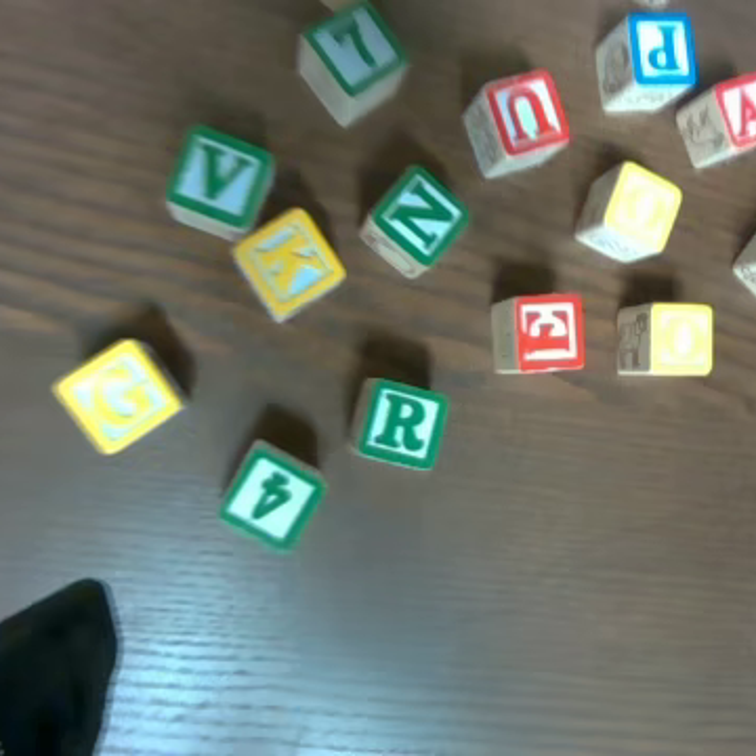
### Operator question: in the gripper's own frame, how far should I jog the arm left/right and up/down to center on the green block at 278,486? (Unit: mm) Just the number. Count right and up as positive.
(-58, -72)

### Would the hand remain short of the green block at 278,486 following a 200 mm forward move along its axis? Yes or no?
no

